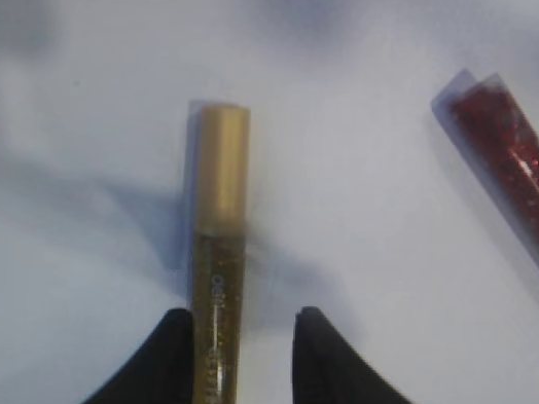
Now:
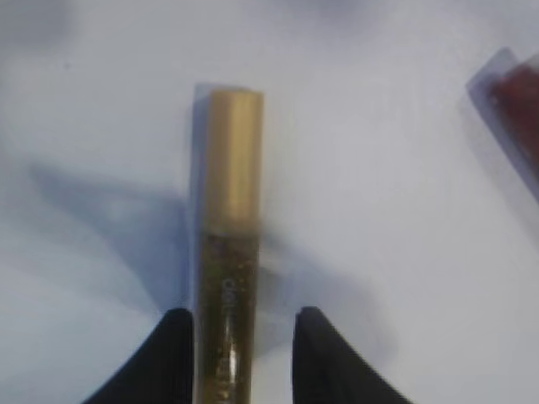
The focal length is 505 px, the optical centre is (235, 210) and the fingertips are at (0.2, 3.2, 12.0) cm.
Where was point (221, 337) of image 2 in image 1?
[210, 328]
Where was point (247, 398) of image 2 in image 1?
[234, 385]
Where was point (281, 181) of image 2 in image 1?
[266, 187]
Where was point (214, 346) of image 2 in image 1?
[204, 337]
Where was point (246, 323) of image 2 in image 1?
[234, 317]
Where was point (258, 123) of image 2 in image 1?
[245, 136]
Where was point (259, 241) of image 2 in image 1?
[245, 240]
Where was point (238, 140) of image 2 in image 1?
[226, 150]
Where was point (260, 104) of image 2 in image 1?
[247, 119]
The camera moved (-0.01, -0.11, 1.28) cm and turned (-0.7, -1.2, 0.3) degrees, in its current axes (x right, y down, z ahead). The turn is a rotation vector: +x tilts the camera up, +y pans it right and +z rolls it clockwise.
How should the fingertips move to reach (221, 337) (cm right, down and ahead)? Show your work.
Same point in image 1: (210, 328)
Lens distortion: small, but the shift is too small to rely on once the turn is undone
Depth by eye ≈ 12.0 cm
Right of the camera = (x - centre x) * depth / focal length = (221 - 235) * 12.0 / 505 = -0.3 cm
Down from the camera = (y - centre y) * depth / focal length = (337 - 210) * 12.0 / 505 = 3.0 cm
Offset = (right, down, depth) - fingertips = (-0.3, 3.0, 12.0) - (0.2, 3.2, 12.0) = (-0.5, -0.2, 0.0) cm
Between the fingers? yes
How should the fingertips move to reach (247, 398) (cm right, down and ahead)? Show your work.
Same point in image 1: (234, 385)
Lens distortion: small
Without the rotation = (234, 385) rotated by (0.7, 1.2, -0.3) degrees = (245, 378)
Parallax in y = 378 - 398 = -20 px
Pixels from centre = 378 - 210 = 168 px
Depth = (focal length * move down - pixels from centre * move ahead) / parallax = (505 * (-0.11) - 168 * 1.28) / (-20) = (-55.55 - 215.04) / (-20) = -270.59 / (-20) = 13.5 cm
Right of the camera = (x - centre x) * depth / focal length = (247 - 235) * 13.5 / 505 = 0.3 cm
Down from the camera = (y - centre y) * depth / focal length = (398 - 210) * 13.5 / 505 = 5.0 cm
Offset = (right, down, depth) - fingertips = (0.3, 5.0, 13.5) - (0.2, 3.2, 12.0) = (0.1, 1.8, 1.5) cm
Between the fingers? no
